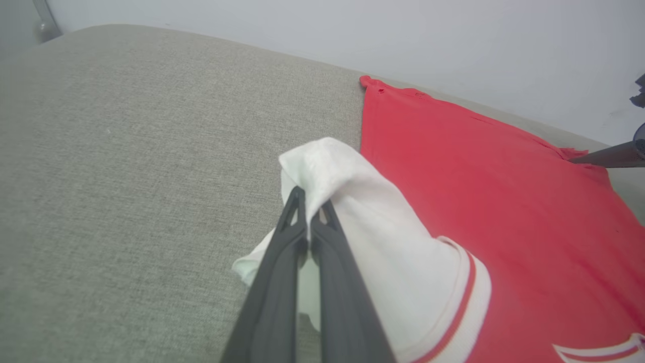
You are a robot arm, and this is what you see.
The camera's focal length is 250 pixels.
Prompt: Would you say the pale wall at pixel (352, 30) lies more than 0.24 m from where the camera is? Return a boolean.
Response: true

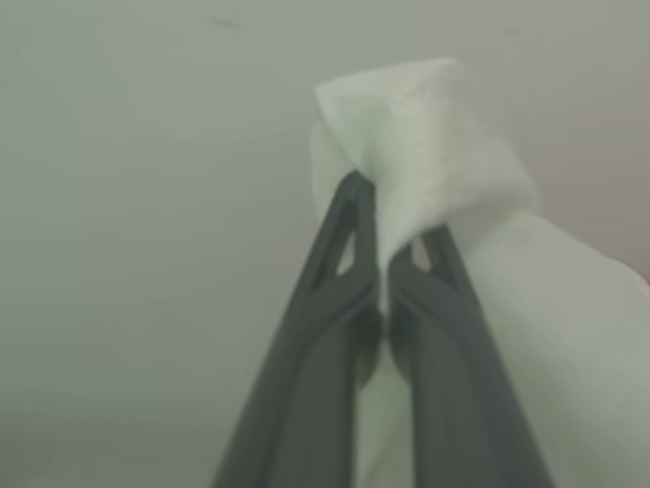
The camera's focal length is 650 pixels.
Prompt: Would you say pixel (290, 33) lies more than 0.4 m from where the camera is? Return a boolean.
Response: false

